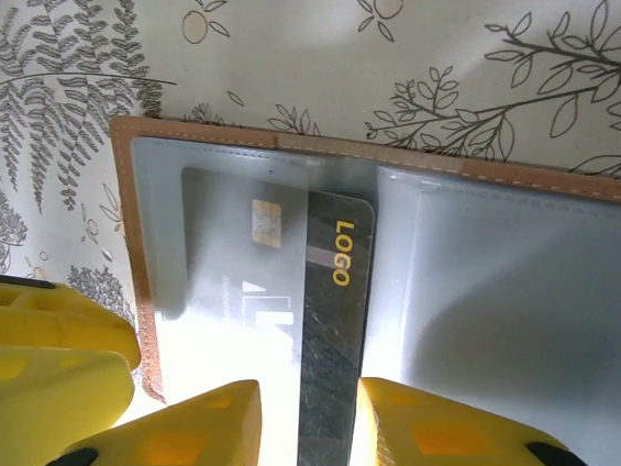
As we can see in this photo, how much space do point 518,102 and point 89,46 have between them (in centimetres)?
12.4

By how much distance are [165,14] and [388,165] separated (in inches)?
2.91

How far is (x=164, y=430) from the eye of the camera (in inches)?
2.74

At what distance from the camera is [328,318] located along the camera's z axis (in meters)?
0.106

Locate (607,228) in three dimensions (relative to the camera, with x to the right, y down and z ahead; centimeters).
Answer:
(5.3, -0.1, 7.6)

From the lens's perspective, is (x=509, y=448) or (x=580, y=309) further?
(x=580, y=309)

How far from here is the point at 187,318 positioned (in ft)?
0.449

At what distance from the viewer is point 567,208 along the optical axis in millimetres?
78

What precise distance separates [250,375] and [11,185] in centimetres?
13.9

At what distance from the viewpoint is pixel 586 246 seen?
7.8cm

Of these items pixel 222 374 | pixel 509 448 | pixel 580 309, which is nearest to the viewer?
pixel 509 448

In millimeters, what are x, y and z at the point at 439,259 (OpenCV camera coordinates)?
(27, 6, 92)

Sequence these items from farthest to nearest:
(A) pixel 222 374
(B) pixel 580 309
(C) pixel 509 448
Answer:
(A) pixel 222 374, (B) pixel 580 309, (C) pixel 509 448

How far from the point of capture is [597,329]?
0.081 metres

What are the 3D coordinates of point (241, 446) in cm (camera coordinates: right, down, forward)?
(-1.1, 3.5, 7.0)

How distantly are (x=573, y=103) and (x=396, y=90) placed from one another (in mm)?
32

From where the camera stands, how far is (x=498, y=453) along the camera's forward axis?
60mm

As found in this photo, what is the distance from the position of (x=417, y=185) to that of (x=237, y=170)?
4.5 cm

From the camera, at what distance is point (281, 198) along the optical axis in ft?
0.338

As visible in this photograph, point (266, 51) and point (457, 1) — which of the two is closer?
point (457, 1)

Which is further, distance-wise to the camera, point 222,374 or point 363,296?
point 222,374

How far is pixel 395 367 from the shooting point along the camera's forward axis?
0.338ft

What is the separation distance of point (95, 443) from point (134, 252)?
85mm
